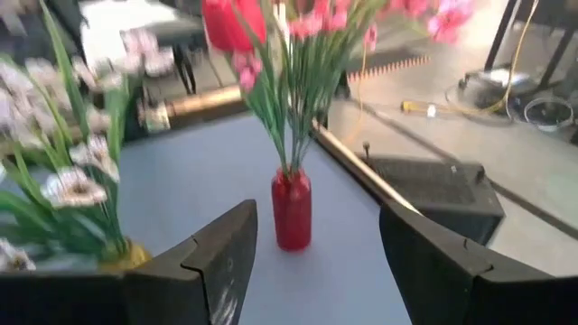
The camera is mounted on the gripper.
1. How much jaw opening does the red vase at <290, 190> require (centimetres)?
4.8
